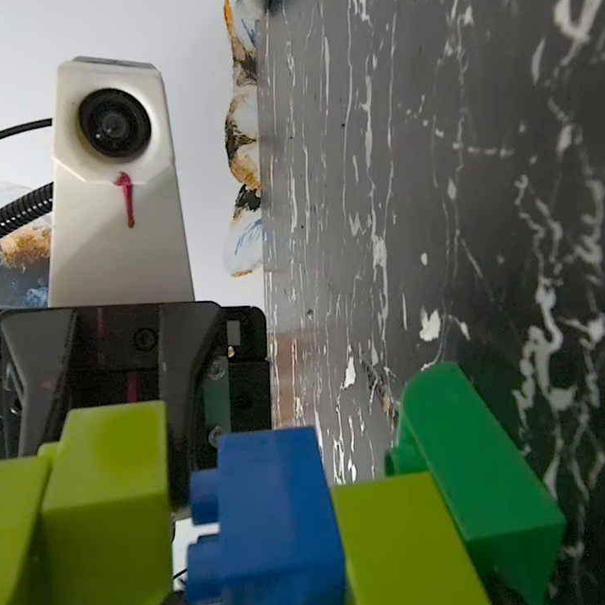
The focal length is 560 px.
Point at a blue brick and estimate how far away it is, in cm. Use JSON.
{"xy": [266, 570], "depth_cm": 7.5}
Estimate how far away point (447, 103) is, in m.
0.111
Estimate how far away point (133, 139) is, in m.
0.170
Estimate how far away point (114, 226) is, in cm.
17.1
